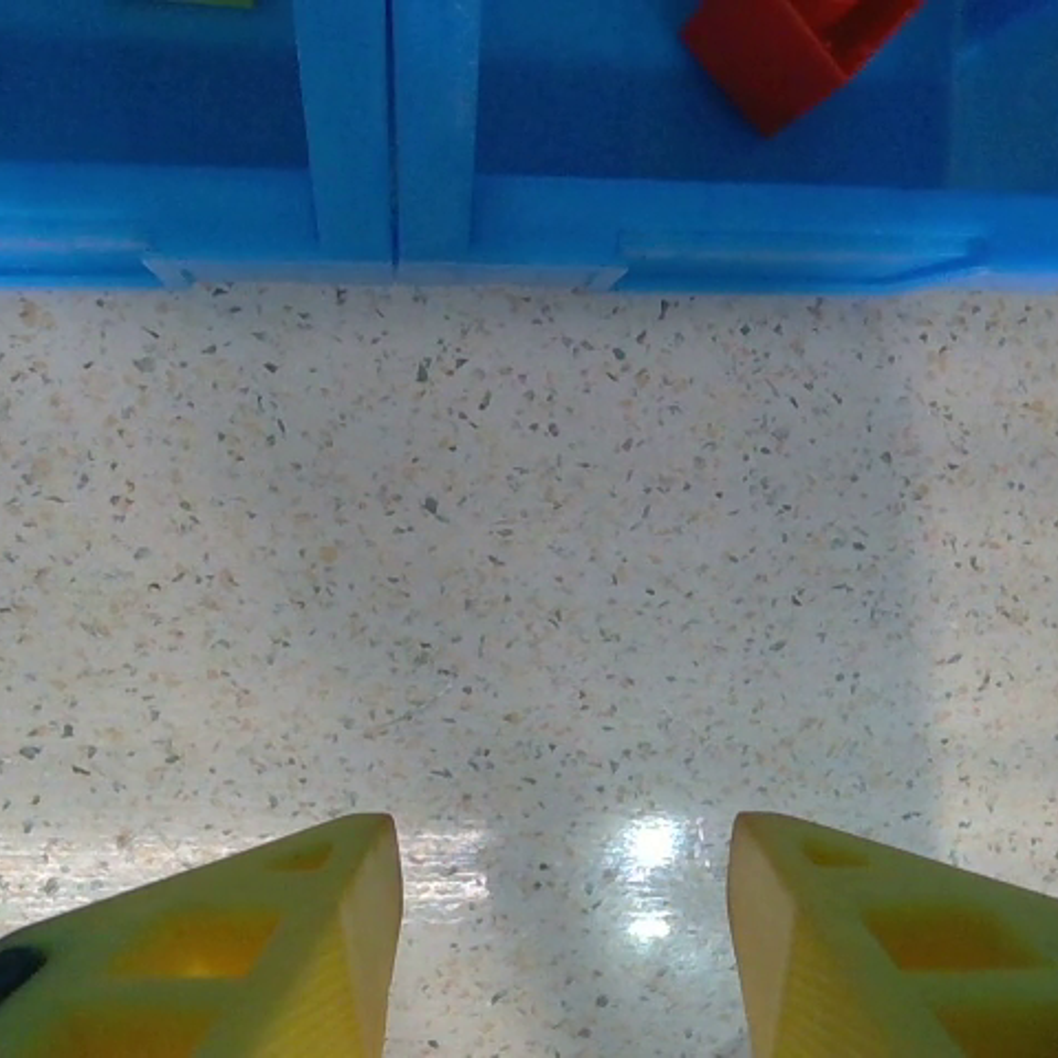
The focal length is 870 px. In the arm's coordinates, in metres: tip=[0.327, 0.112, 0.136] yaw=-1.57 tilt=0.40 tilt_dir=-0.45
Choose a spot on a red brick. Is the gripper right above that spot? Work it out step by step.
Red brick: pixel (794, 45)
Where the gripper would land: (471, 630)
Error right in the image ≈ 0.063 m
Error up in the image ≈ 0.123 m
Image right, in the arm's axes = (cos(yaw), sin(yaw)) = (cos(-1.57), sin(-1.57)) = (0.001, -1.000)
Image up, in the arm's axes = (-sin(yaw), cos(yaw)) = (1.000, 0.001)
Move = error right × image right + error up × image up = 0.063 × (0.001, -1.000) + 0.123 × (1.000, 0.001) = (0.123, -0.063) m
Target = tip + move = (0.327, 0.112) + (0.123, -0.063) = (0.450, 0.049) m
Distance to move = √(0.123² + (-0.063)²) = 0.138 m
Lined up (within 0.02 m)? 0.138 ≥ 0.02, so no
